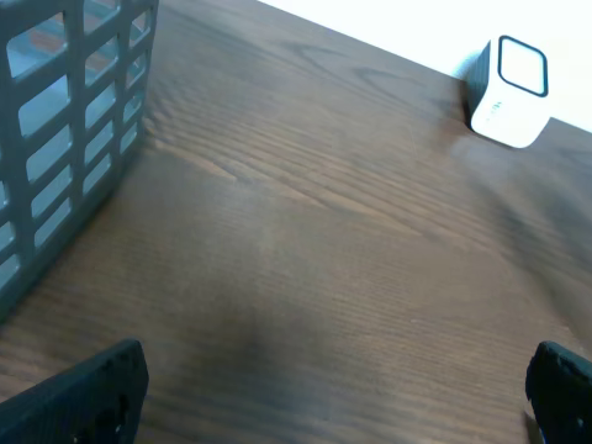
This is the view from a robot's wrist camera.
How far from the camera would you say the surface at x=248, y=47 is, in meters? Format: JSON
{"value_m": 0.451}
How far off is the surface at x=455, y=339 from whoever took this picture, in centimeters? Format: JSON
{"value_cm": 27.4}
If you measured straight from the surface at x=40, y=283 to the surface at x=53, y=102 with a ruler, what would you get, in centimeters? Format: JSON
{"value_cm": 10.9}
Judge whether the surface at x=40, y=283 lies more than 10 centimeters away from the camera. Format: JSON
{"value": true}
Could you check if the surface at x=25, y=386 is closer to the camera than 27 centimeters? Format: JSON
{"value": true}
